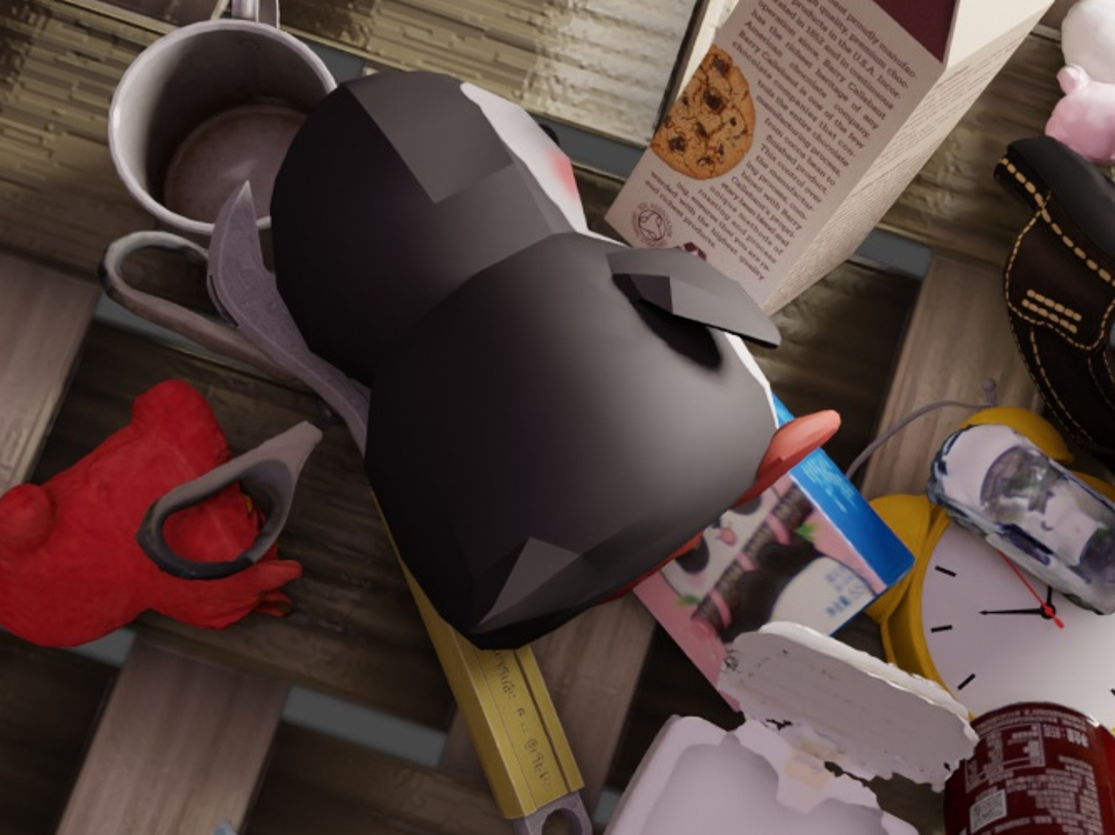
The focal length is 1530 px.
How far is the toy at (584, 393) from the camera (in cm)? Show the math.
Endpoints: (348, 80), (669, 562)
Real span ≈ 18.5 cm
Span in the image = √((669 - 348)² + (562 - 80)²) = 579 px
Depth = focal length × real span / span in the image = 1530 × 18.5 / 579 = 48.9 cm
